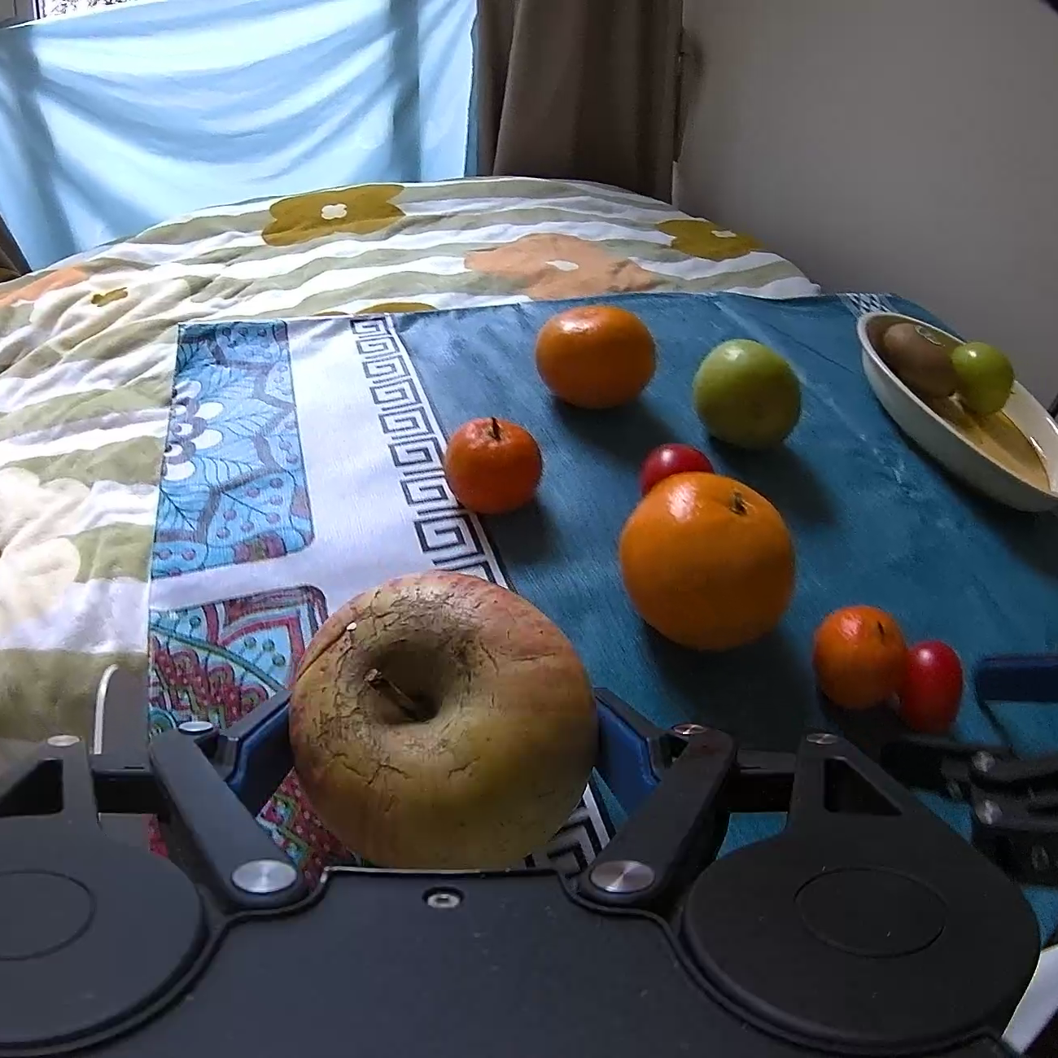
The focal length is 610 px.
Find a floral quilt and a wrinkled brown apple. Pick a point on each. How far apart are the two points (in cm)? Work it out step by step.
Floral quilt: at (7, 424), depth ≈ 63.1 cm
Wrinkled brown apple: at (443, 729), depth ≈ 11.3 cm
Difference in the image plane ≈ 61.2 cm
Depth difference = 63.1 - 11.3 = 51.8 cm
Total distance = √(difference in the image plane² + depth difference²) = √(61.2² + 51.8²) = 80.2 cm
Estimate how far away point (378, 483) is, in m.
0.249
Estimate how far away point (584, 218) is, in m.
0.990
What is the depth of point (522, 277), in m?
0.805
